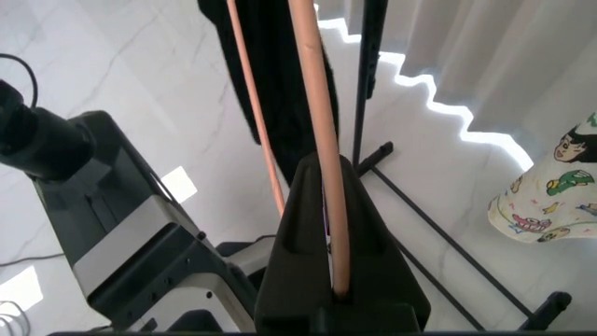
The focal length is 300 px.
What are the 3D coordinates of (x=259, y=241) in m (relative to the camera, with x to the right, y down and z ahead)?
(-0.106, 0.214, 0.890)

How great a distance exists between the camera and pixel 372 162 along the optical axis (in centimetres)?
118.6

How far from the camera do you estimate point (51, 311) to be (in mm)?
1036

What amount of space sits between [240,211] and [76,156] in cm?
77.6

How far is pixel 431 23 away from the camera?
103.8 cm

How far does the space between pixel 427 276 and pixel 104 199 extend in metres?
0.977

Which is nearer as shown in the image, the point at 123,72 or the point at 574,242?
the point at 574,242

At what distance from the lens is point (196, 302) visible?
0.346m

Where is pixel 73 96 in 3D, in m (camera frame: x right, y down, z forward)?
(-1.150, -0.375, 1.533)

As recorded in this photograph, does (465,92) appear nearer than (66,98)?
Yes

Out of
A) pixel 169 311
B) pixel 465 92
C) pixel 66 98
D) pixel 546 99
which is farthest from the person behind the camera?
pixel 66 98

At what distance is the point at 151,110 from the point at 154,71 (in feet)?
0.803

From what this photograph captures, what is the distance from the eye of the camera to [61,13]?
182.8cm

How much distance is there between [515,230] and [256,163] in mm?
924

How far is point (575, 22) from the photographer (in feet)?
2.278

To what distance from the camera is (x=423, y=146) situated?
3.896 ft

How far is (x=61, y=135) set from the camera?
399 millimetres

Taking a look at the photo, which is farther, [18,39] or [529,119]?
[18,39]

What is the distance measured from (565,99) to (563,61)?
110 millimetres

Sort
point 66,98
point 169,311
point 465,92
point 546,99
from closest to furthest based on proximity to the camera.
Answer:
point 169,311 → point 546,99 → point 465,92 → point 66,98

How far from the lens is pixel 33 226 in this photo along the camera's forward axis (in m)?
1.192

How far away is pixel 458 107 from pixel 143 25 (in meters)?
1.680

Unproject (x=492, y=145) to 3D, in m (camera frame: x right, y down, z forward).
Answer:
(0.754, -0.091, 1.132)
